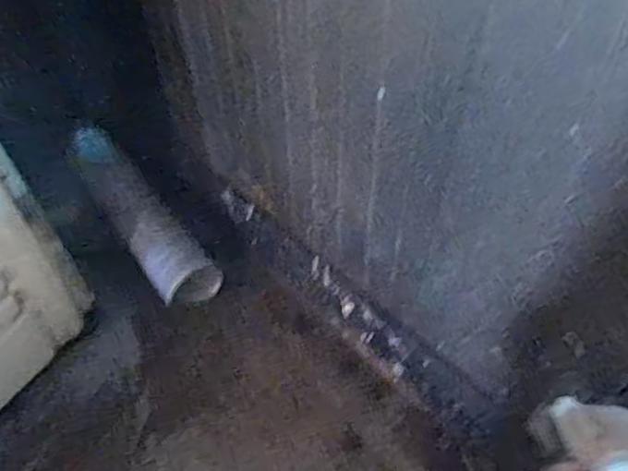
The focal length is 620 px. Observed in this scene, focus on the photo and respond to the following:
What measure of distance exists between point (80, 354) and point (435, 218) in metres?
0.424

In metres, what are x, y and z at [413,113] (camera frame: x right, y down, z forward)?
(0.062, -0.077, 0.392)

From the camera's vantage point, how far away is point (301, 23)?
42.4 cm

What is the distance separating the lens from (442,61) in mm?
348

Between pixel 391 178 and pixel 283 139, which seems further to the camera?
pixel 283 139

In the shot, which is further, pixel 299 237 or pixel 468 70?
pixel 299 237

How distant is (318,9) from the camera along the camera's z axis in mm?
402

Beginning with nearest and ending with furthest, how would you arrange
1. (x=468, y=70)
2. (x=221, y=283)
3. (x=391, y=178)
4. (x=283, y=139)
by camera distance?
(x=468, y=70) < (x=391, y=178) < (x=283, y=139) < (x=221, y=283)

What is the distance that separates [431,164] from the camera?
0.408 m

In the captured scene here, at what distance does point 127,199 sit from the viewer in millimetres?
737

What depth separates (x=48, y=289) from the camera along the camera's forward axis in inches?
22.61

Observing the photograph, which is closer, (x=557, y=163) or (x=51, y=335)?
(x=557, y=163)

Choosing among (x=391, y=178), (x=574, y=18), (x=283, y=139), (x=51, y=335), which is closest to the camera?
(x=574, y=18)

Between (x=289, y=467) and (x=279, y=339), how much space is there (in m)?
0.136

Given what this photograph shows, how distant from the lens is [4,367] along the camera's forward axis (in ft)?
1.976

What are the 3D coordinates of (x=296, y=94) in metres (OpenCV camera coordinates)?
(-0.013, -0.109, 0.483)

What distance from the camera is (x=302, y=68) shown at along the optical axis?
45.6cm

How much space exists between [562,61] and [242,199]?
0.435 metres

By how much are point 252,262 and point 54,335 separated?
219mm

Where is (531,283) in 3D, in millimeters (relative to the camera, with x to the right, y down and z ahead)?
(139, 30, 398)

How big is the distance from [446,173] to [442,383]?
24.8 cm

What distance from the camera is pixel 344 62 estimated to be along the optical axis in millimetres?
415

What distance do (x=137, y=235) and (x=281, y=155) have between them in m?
0.236
